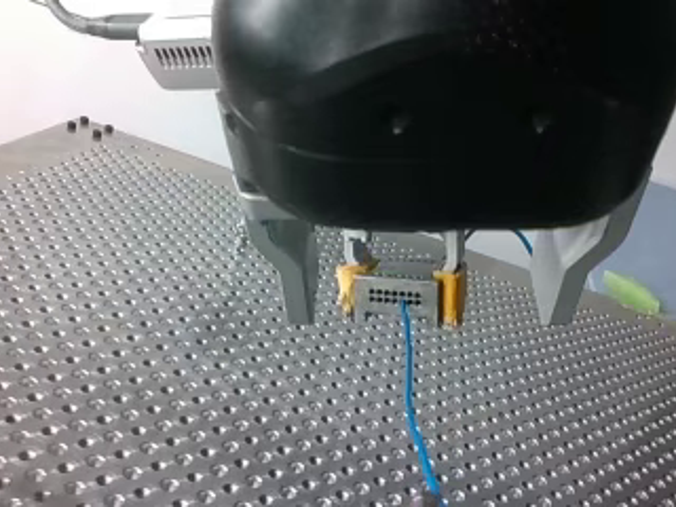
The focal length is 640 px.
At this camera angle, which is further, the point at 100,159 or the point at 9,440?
the point at 100,159

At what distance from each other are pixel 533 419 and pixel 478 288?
0.219 metres

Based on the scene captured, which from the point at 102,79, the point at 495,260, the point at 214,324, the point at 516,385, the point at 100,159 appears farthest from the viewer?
the point at 102,79

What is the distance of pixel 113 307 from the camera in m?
0.470

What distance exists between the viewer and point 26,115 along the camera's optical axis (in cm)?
125.1

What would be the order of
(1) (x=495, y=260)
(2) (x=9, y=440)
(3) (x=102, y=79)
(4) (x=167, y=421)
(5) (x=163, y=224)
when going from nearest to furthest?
(2) (x=9, y=440)
(4) (x=167, y=421)
(5) (x=163, y=224)
(1) (x=495, y=260)
(3) (x=102, y=79)

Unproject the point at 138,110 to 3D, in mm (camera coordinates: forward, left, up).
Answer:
(1147, 345, 247)

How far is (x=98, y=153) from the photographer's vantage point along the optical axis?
71.5 cm

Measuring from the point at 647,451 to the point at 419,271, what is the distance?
1.014 ft

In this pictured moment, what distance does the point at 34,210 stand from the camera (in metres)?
0.564

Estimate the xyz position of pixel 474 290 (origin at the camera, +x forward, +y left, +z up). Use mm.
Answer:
(681, -146, -40)

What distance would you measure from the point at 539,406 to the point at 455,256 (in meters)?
0.251

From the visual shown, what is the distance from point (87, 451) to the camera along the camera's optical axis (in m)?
0.346

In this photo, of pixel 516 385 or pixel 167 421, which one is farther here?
pixel 516 385

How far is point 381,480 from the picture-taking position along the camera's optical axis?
38.6 centimetres

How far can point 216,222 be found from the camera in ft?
2.117

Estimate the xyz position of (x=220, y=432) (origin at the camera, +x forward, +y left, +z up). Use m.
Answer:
(0.389, 0.070, -0.107)

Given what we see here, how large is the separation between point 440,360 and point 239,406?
0.193m

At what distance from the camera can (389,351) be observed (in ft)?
1.709

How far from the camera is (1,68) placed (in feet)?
4.017

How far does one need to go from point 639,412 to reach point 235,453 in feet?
1.214

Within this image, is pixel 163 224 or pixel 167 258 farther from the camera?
pixel 163 224

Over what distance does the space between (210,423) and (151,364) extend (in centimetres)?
6.5
